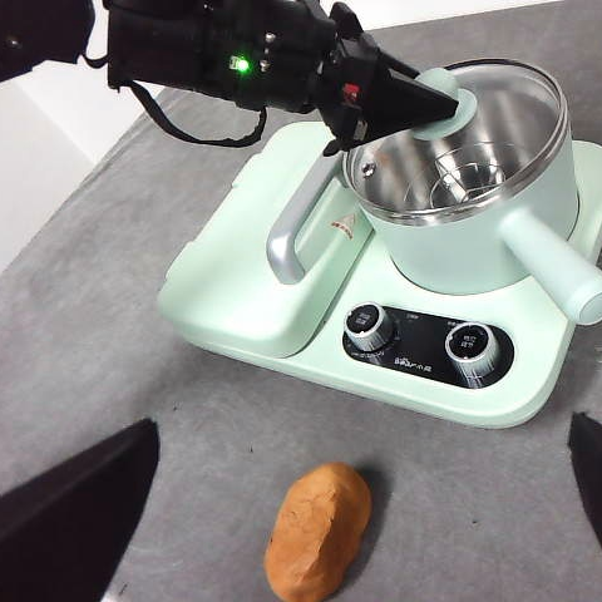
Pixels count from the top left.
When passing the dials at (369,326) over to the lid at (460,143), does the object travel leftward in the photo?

no

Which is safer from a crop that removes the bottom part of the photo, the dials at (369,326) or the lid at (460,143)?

the lid

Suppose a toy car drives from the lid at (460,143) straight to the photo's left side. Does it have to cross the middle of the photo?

yes

